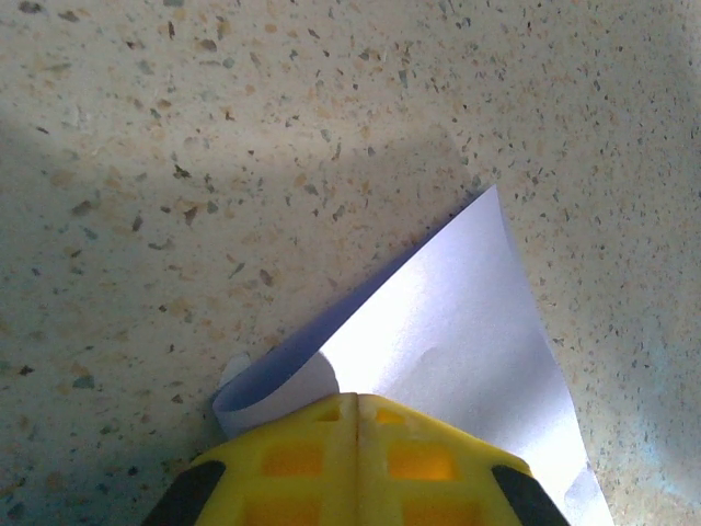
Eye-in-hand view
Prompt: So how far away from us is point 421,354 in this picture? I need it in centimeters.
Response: The camera sees point 421,354 at a depth of 10.7 cm.

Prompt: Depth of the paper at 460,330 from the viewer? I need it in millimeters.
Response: The paper at 460,330 is at a depth of 116 mm.

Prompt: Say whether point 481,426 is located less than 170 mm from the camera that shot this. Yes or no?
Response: yes

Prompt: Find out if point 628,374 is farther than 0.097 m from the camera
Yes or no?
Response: yes

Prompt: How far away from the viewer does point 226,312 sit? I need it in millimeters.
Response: The camera sees point 226,312 at a depth of 81 mm.

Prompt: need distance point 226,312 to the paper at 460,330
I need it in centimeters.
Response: From point 226,312 to the paper at 460,330 it is 6.5 cm.

